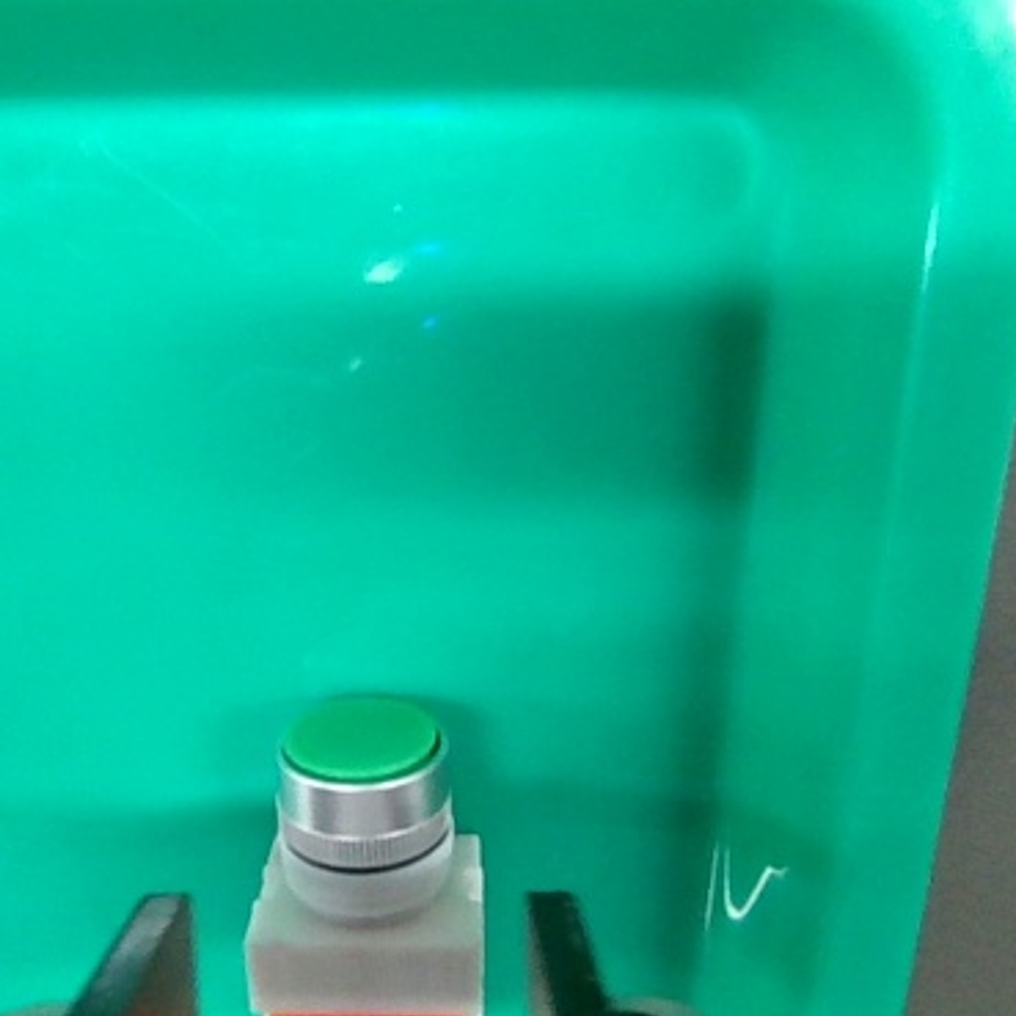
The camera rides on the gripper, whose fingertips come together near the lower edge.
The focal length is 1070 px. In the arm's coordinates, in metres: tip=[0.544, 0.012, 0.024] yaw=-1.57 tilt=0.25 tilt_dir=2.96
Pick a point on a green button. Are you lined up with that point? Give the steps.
Green button: pixel (362, 898)
Spot straight below the gripper: (359, 996)
Error right in the image ≈ 0.001 m
Error up in the image ≈ 0.017 m
Image right, in the arm's axes = (cos(yaw), sin(yaw)) = (cos(-1.57), sin(-1.57)) = (0.001, -1.000)
Image up, in the arm's axes = (-sin(yaw), cos(yaw)) = (1.000, 0.001)
Move = error right · image right + error up · image up = 0.001 · (0.001, -1.000) + 0.017 · (1.000, 0.001) = (0.017, -0.001) m
Goal = tip + move = (0.544, 0.012) + (0.017, -0.001) = (0.561, 0.011) m
Length of the move = √(0.017² + (-0.001)²) = 0.017 m
Lined up (within 0.02 m)? 0.017 < 0.02, so yes
